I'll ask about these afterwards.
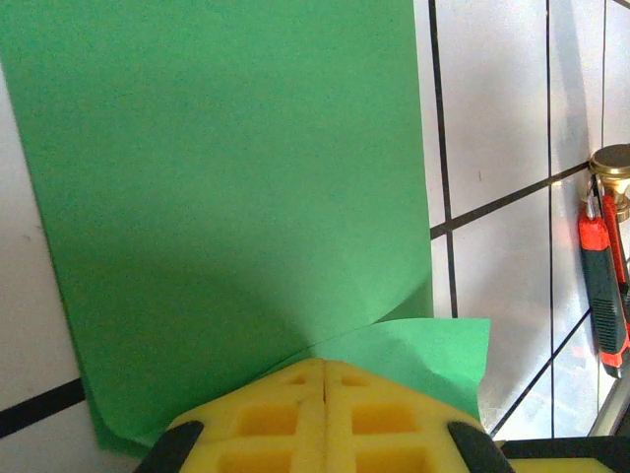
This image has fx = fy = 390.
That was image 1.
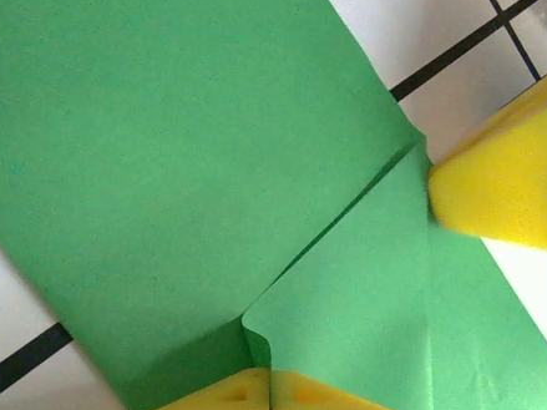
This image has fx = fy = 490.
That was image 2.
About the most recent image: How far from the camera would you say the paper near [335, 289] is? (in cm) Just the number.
10.8
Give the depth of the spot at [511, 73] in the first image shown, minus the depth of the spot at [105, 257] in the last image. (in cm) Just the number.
7.2
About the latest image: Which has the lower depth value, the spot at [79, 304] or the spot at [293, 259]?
spot at [79, 304]
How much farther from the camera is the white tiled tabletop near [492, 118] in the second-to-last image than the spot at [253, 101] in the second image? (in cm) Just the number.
4.0
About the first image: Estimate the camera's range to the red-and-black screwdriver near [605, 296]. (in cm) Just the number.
24.6
